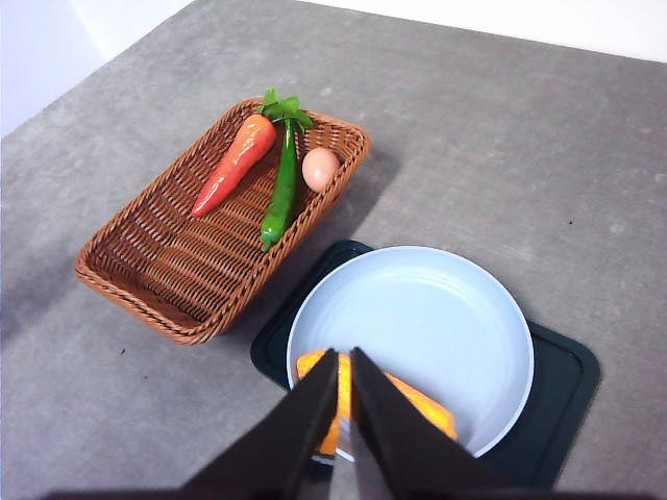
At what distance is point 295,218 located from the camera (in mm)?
504

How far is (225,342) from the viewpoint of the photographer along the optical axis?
1.491ft

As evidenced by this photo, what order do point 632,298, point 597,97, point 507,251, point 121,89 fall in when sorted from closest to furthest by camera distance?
point 632,298 → point 507,251 → point 597,97 → point 121,89

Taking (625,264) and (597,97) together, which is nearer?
(625,264)

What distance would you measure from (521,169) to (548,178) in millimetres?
31

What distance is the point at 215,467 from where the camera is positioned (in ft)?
0.229

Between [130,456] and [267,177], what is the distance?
12.80 inches

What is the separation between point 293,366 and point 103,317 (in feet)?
0.766

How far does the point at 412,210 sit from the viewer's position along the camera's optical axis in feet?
1.694

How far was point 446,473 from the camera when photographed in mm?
68

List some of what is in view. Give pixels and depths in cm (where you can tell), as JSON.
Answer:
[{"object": "green pepper", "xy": [281, 189], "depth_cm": 51.3}, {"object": "egg", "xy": [319, 168], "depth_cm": 50.7}, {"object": "carrot", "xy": [235, 163], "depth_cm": 53.8}, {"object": "corn", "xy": [426, 411]}, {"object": "plate", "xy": [417, 313], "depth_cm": 43.1}]

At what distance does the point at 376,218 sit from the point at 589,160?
239mm

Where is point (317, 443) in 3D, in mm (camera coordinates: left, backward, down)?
(4, -81, 34)

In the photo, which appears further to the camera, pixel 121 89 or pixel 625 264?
pixel 121 89

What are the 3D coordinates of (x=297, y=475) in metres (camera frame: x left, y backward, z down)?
(0.006, -0.068, 0.033)

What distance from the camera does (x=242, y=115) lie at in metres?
0.574

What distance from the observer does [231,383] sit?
42.7cm

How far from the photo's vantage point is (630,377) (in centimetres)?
37.4
